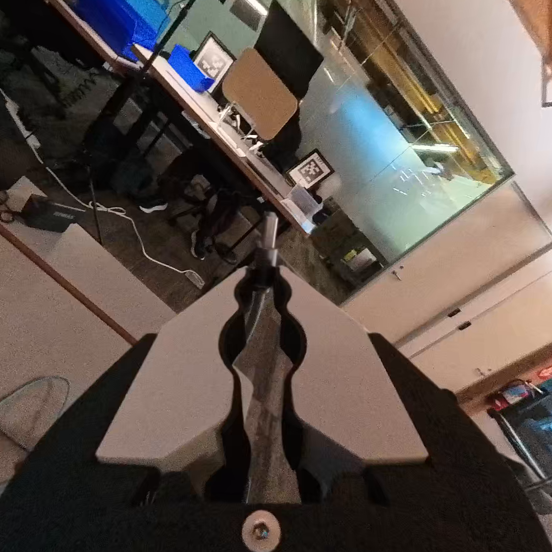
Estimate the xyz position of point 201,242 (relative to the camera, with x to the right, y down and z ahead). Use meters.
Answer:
(-0.583, -0.249, 2.604)

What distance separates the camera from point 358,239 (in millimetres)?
4169

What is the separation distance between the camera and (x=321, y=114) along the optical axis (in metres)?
3.688

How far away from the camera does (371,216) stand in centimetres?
400.9

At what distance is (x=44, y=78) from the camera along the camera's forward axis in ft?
7.835

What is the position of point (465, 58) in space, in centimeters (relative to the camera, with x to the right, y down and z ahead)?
(173.5, -199.0, 333.0)

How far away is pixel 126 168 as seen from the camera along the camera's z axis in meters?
2.130

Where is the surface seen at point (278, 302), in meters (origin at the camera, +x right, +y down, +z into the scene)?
(0.000, 0.011, 0.129)

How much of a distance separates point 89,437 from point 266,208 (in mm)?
1812

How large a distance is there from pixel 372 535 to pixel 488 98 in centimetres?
427.9

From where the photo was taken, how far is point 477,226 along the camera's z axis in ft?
12.736

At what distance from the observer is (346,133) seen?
373.2 centimetres

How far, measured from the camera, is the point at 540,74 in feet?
10.863

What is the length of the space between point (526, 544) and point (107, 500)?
6.8 cm

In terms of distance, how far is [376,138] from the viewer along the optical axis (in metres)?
3.731
